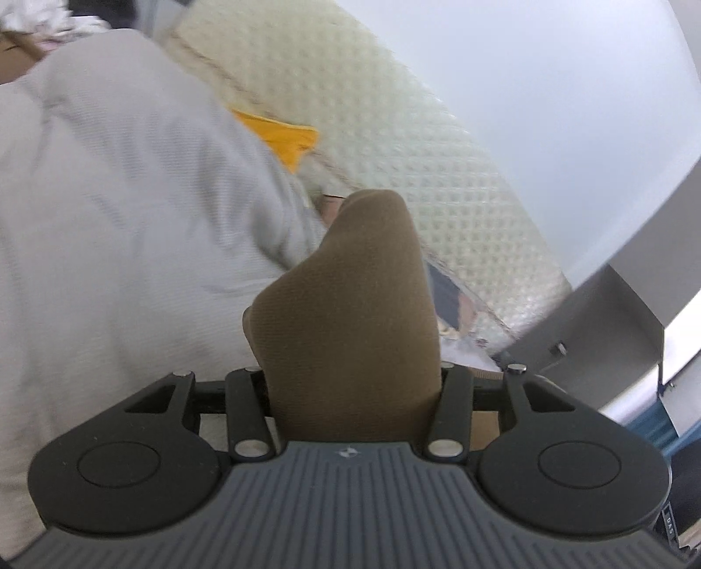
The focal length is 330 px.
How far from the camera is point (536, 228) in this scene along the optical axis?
107.4 centimetres

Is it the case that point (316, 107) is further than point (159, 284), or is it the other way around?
point (316, 107)

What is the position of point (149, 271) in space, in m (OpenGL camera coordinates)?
(-0.288, 0.009, -0.405)

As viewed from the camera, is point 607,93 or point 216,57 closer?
point 216,57

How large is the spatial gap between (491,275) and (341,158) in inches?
26.80

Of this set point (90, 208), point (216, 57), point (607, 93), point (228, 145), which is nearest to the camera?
point (90, 208)

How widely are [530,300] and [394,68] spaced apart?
1.027 metres

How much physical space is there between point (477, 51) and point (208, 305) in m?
1.020

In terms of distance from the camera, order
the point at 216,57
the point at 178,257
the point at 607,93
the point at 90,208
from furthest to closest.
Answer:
1. the point at 607,93
2. the point at 216,57
3. the point at 178,257
4. the point at 90,208

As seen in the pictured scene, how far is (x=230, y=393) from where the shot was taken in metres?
0.085

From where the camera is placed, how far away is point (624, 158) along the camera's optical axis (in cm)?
100.1

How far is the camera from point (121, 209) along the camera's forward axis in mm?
412

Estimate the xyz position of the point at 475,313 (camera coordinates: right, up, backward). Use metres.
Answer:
(0.462, -0.133, -1.186)

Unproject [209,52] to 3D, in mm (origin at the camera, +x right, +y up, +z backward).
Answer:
(-394, 620, -686)

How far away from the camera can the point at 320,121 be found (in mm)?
830

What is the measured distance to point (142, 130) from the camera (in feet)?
1.515

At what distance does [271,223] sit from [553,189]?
3.525 feet

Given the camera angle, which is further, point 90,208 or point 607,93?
point 607,93

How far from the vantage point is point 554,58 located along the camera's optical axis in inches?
31.29

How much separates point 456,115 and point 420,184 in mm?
263

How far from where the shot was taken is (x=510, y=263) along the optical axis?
1132 millimetres

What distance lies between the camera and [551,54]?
788 millimetres

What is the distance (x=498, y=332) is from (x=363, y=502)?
141.5 centimetres
